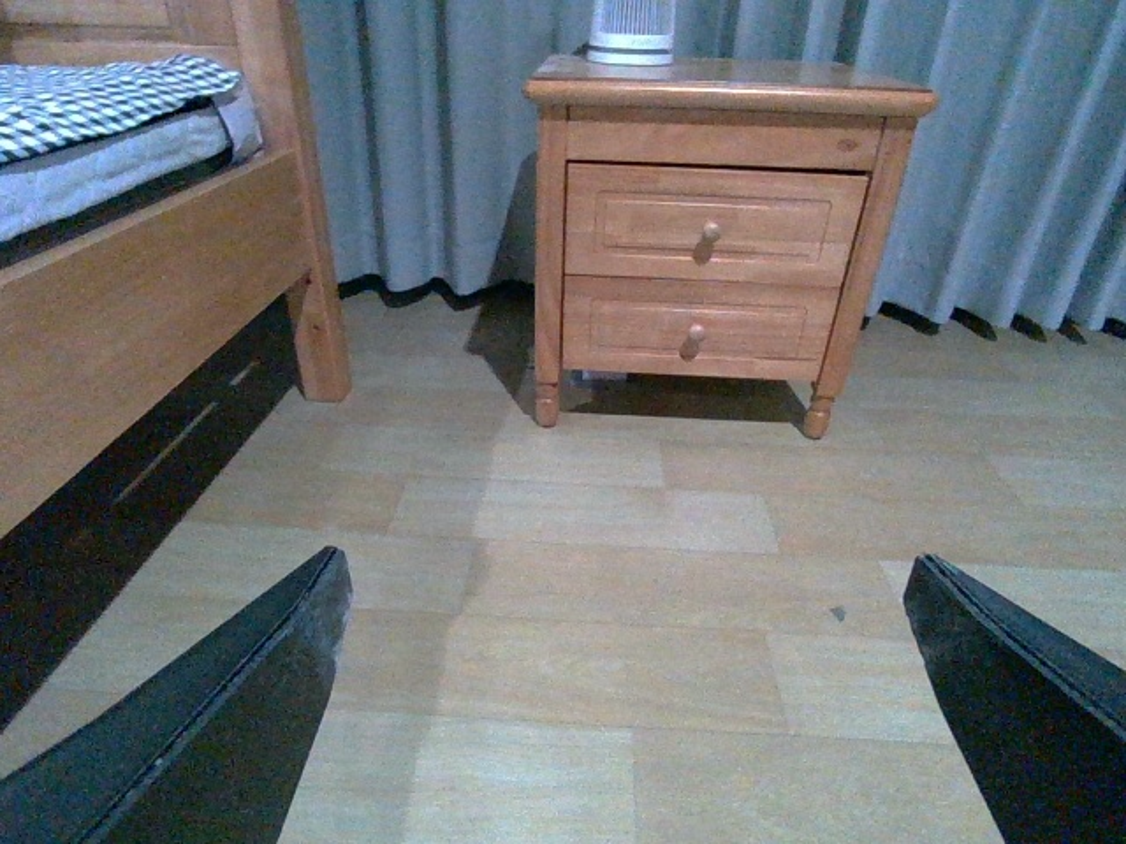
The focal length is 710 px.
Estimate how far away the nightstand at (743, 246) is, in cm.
90.1
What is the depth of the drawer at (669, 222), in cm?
90.1
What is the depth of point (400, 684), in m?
0.674
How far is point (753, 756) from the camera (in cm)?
61.3
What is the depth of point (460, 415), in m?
1.113
